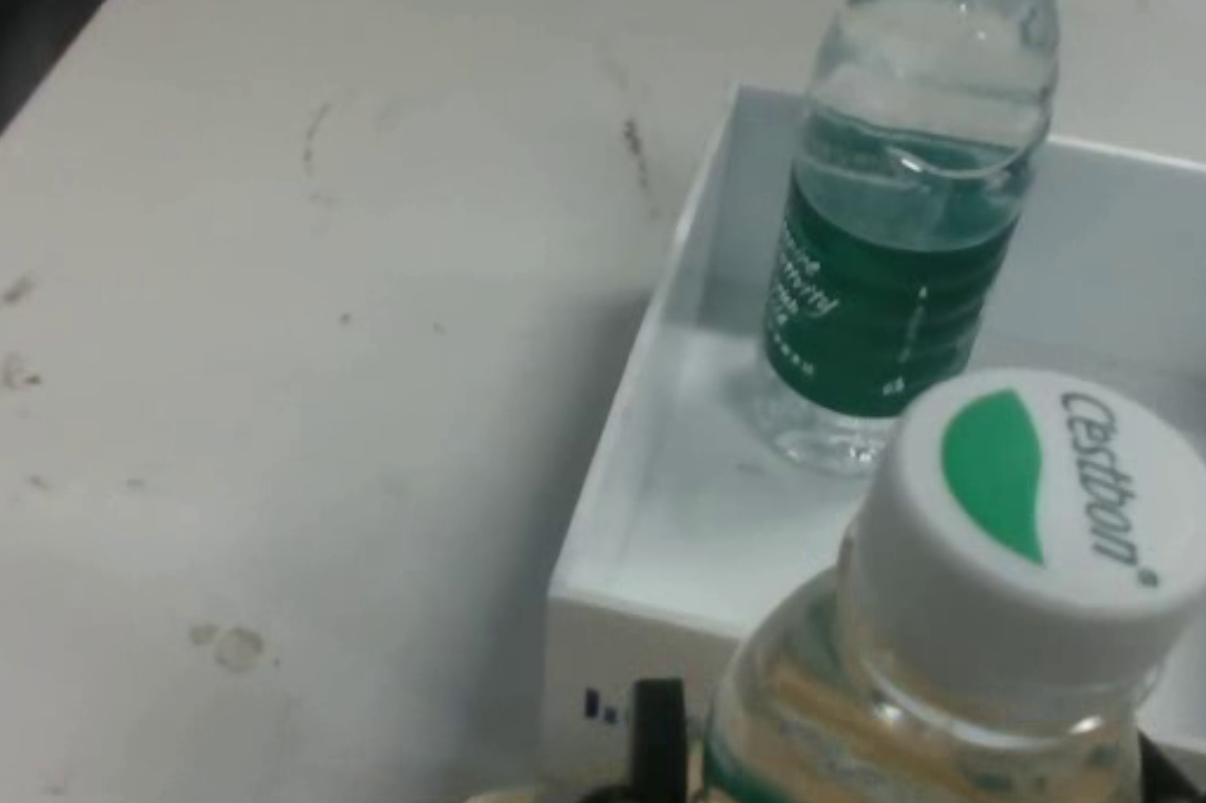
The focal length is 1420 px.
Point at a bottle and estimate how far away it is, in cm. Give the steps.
Pixel: (929, 95)
Opposite edges: (795, 171), (1016, 218)
Size in the image = sqrt((1016 - 795)^2 + (218 - 171)^2) = 226 px
Actual size: about 5.5 cm
Depth = focal length * actual size / size in the image = 1420 * 5.5 / 226 = 34.6 cm
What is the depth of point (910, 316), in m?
0.358
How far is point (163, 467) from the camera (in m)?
0.409
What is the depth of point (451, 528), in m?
0.400
